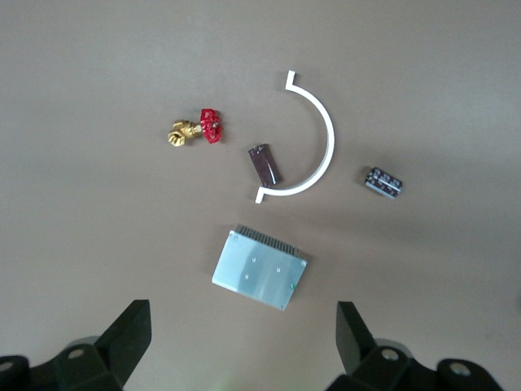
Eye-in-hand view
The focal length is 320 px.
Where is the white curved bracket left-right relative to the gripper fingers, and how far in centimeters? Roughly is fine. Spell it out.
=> six centimetres right
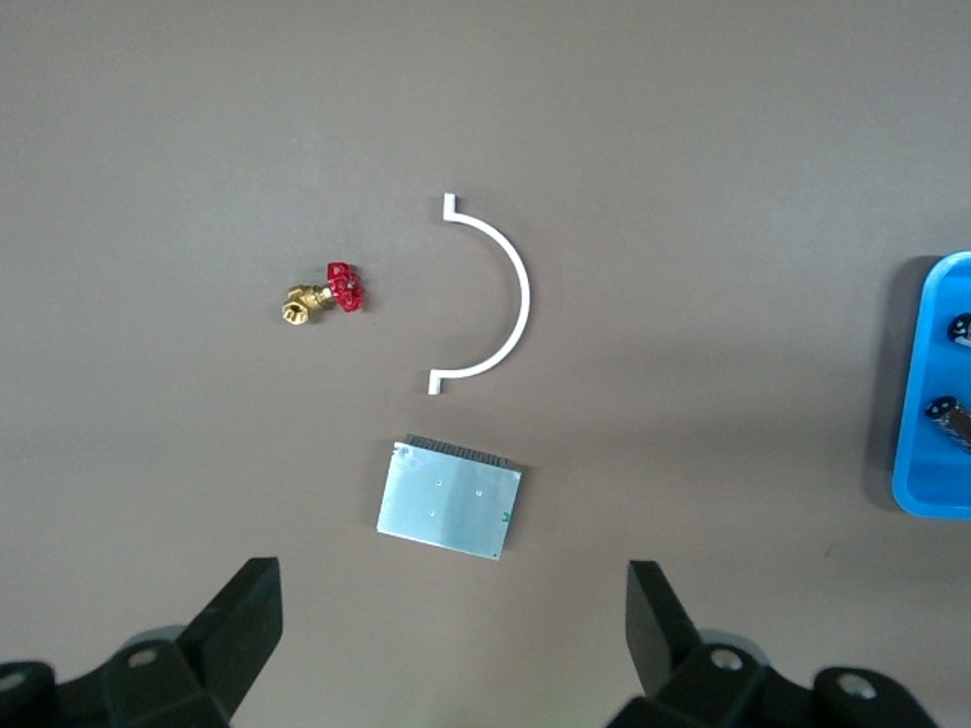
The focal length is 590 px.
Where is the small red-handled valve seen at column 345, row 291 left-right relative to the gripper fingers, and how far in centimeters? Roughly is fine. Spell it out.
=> thirteen centimetres left
